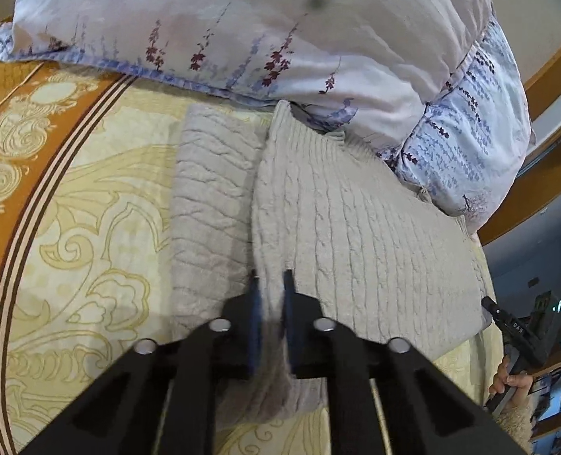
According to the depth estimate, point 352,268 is 155 mm from the camera.
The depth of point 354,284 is 150 mm.
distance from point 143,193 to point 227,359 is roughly 105 mm
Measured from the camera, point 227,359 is 67 mm away.
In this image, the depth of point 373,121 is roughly 234 mm.
